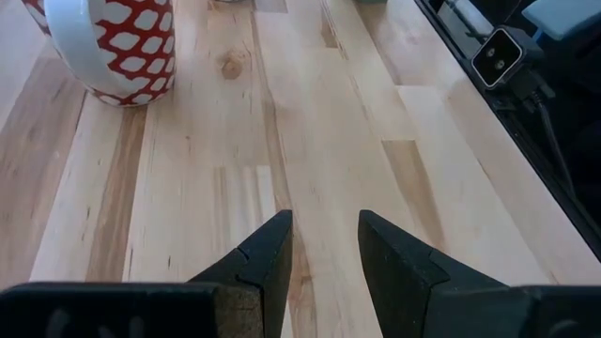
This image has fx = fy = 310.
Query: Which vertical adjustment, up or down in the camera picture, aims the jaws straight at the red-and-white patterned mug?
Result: Up
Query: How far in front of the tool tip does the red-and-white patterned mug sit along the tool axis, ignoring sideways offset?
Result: 8.9 centimetres
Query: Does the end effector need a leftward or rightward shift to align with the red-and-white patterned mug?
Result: Left
